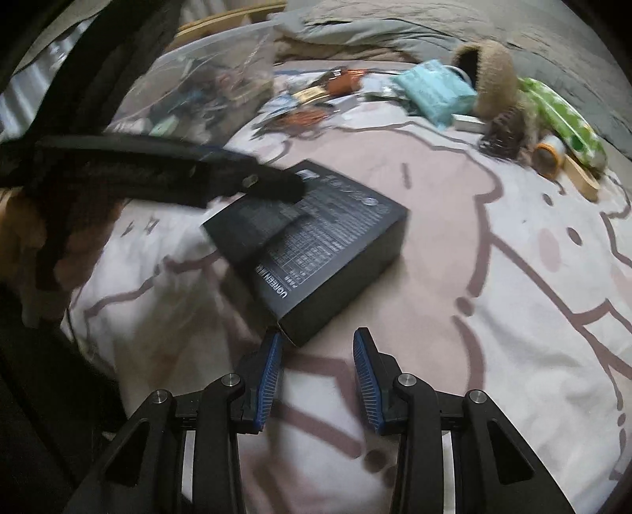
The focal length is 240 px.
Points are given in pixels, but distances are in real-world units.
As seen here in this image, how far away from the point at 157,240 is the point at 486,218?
1.105ft

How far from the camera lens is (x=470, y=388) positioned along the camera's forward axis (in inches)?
4.39

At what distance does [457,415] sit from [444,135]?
1.064 ft

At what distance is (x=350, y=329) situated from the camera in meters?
0.15

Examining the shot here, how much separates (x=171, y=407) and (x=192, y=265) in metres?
0.16

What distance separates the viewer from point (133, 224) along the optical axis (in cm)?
26.8

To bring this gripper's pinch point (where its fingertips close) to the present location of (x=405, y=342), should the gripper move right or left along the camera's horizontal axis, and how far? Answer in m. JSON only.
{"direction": "right", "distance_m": 0.051}

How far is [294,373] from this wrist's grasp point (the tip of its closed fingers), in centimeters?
2.9

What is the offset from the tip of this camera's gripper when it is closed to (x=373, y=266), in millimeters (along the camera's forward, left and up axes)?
(13, -31, 40)

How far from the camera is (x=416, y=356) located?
0.13 metres

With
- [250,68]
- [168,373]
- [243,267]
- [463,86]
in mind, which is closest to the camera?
[243,267]

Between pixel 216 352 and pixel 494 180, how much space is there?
30.5 centimetres

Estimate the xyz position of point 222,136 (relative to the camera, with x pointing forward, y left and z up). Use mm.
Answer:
(347, 164, 231)

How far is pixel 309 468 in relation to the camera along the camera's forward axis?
0.337 ft

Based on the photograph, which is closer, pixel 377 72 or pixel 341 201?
pixel 341 201

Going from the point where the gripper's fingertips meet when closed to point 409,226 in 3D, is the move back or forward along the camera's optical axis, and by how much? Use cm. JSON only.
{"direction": "forward", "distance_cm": 5.7}

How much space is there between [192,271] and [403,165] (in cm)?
23.3

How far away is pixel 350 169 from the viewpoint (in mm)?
240

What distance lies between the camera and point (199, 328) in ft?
0.54

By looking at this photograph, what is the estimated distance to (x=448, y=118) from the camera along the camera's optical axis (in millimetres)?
261

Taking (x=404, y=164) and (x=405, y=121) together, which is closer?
(x=404, y=164)

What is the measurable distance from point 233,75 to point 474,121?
390 millimetres

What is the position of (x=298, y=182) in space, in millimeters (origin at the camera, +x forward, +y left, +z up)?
(116, 10, 45)

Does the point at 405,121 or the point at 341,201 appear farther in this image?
the point at 405,121

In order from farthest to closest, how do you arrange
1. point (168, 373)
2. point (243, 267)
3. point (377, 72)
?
point (377, 72) → point (168, 373) → point (243, 267)

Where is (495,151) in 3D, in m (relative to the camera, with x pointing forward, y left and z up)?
(0.214, -0.216, 0.148)

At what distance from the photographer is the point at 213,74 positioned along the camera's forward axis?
25.9cm
